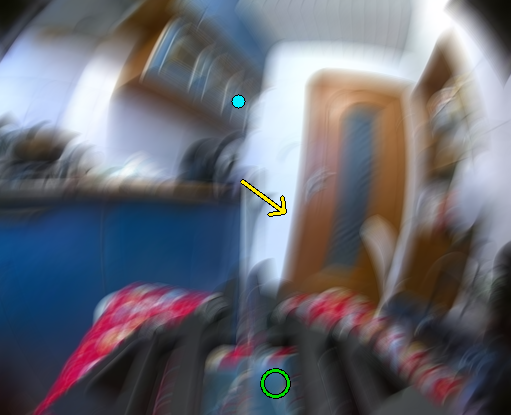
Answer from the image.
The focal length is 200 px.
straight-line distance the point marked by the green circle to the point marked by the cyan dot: 1.6 m
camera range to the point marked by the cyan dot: 1.3 m
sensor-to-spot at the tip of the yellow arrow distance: 1.5 m
